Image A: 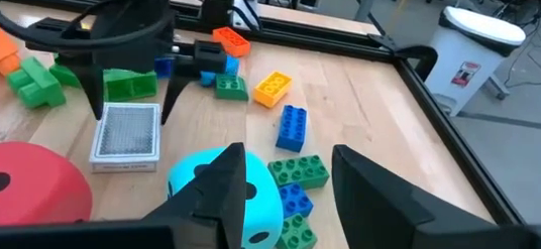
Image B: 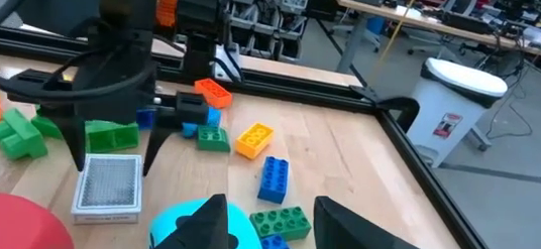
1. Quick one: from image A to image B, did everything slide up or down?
down
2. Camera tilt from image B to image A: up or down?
down
